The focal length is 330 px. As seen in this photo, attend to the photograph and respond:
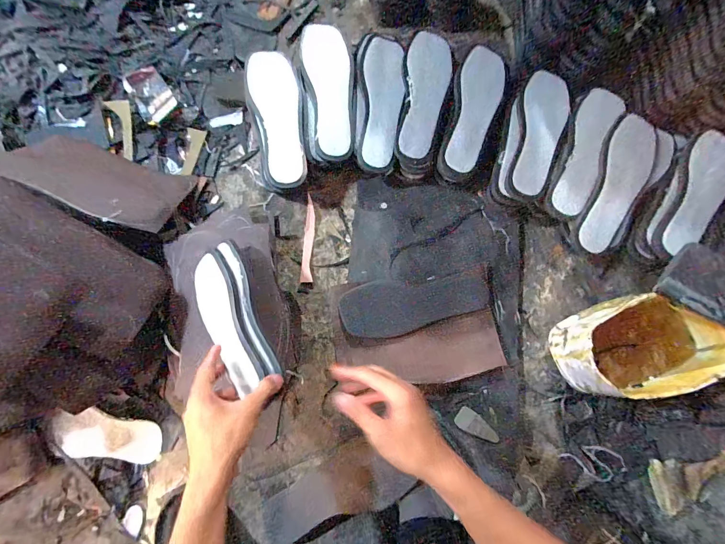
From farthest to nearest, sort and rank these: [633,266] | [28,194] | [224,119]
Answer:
1. [224,119]
2. [633,266]
3. [28,194]

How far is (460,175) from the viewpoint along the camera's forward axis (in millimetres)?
554

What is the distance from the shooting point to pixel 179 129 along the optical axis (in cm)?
64.8

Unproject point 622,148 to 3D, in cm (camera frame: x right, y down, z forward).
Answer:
(41.6, -19.8, 53.2)

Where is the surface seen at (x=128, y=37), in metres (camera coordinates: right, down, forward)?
(-0.460, -0.462, 0.654)

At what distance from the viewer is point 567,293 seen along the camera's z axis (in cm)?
56.4

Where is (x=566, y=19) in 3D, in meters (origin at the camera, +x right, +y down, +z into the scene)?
(0.348, -0.429, 0.566)

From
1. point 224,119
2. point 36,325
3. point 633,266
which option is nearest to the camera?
point 36,325

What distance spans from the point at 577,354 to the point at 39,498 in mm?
851

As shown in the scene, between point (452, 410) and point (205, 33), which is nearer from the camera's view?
point (452, 410)

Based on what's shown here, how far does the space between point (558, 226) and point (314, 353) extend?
45.5 centimetres

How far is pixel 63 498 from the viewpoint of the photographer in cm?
53.0

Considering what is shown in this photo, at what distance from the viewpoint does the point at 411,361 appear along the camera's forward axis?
537 millimetres

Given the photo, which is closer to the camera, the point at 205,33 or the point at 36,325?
the point at 36,325

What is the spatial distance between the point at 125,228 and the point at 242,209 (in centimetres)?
17.7

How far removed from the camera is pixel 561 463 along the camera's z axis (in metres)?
0.503

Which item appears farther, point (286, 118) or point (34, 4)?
point (34, 4)

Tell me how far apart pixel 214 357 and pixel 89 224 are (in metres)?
0.293

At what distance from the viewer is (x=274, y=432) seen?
51.1 cm

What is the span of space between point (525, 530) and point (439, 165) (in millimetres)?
493

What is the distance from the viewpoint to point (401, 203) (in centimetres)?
58.8

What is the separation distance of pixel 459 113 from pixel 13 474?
3.094 ft

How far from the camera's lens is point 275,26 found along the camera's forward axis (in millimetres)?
679
